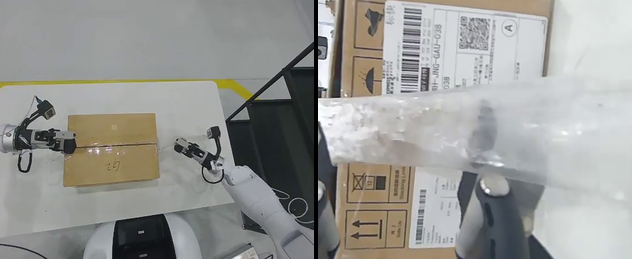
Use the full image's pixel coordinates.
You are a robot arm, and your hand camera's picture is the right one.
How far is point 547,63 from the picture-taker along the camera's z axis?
23.2 cm

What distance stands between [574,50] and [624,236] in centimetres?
12.0

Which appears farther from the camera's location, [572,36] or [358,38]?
[572,36]

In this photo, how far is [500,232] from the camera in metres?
0.08

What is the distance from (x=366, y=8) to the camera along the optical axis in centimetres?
17.6

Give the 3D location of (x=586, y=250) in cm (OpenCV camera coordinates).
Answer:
(6.9, 7.6, 19.2)

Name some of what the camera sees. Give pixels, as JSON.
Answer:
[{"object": "clear tape strip", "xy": [536, 131]}]

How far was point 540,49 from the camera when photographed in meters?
0.23

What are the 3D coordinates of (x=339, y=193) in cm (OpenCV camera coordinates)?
(-9.8, 4.8, 18.5)

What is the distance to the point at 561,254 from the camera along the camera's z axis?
0.689ft

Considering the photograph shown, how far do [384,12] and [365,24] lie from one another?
1.6 centimetres

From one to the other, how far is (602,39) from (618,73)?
0.03 meters

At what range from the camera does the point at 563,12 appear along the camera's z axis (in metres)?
0.22

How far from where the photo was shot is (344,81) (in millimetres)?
175

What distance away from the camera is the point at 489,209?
0.09 metres

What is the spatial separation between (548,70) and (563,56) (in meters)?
0.02
